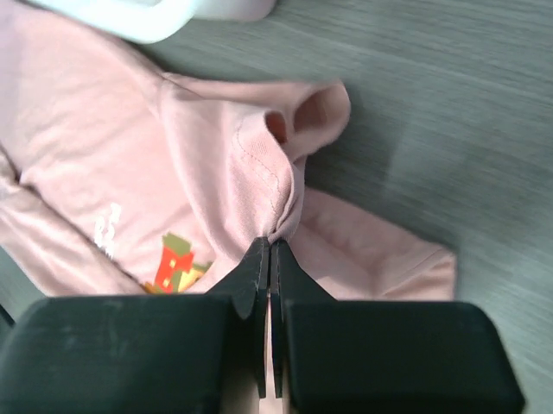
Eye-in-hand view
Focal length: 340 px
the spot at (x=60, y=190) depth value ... 15.5 in.
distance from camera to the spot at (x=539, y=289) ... 6.9 in.
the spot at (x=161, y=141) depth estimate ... 11.7 in.
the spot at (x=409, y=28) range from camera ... 7.5 in.
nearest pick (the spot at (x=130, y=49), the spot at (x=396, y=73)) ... The spot at (x=396, y=73).
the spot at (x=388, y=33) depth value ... 7.7 in.
